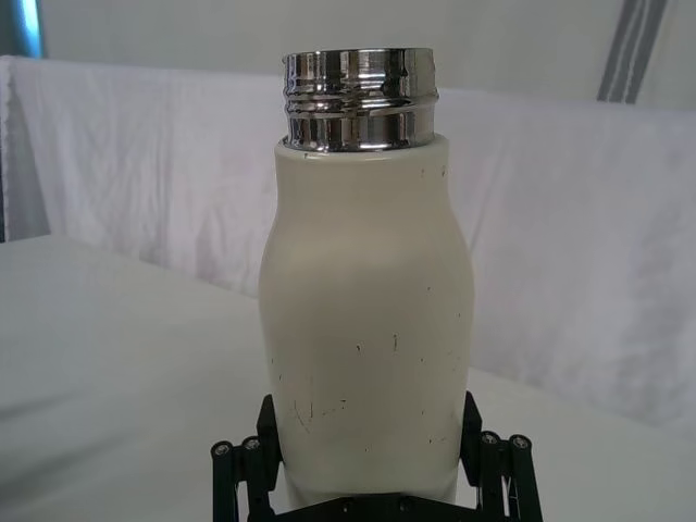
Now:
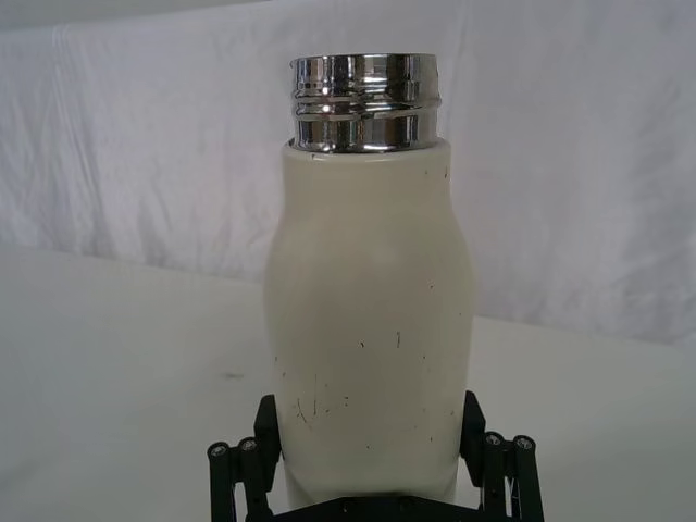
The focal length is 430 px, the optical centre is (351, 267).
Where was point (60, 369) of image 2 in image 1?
[134, 362]
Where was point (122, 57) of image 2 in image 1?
[214, 102]
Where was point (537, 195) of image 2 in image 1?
[553, 276]
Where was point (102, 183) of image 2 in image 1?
[172, 202]
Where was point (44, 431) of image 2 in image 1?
[127, 412]
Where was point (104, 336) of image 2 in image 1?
[169, 340]
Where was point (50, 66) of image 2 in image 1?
[150, 100]
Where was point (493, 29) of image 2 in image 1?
[533, 137]
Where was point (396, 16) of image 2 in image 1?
[454, 113]
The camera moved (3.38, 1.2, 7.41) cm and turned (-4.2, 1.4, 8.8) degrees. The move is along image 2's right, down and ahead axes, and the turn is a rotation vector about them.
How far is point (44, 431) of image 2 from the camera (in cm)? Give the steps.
Match in image 1: (127, 412)
Lens distortion: small
Without the rotation = (127, 412) rotated by (4.2, -1.4, -8.8) degrees = (141, 412)
Disparity in x = 141 - 44 = 97 px
Pixels from centre = 141 - 351 = -210 px
Depth = (focal length * move right - pixels from centre * move ahead) / disparity = (430 * 3.38 - (-210) * 7.41) / 97 = (1453.4 - (-1556.1)) / 97 = 3009.5 / 97 = 31.0 cm
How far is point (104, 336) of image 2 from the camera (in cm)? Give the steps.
Match in image 1: (169, 340)
Lens distortion: small
Without the rotation = (169, 340) rotated by (4.2, -1.4, -8.8) degrees = (170, 336)
Disparity in x = 170 - 104 = 66 px
Pixels from centre = 170 - 351 = -181 px
Depth = (focal length * move right - pixels from centre * move ahead) / disparity = (430 * 3.38 - (-181) * 7.41) / 66 = (1453.4 - (-1341.21)) / 66 = 2794.61 / 66 = 42.3 cm
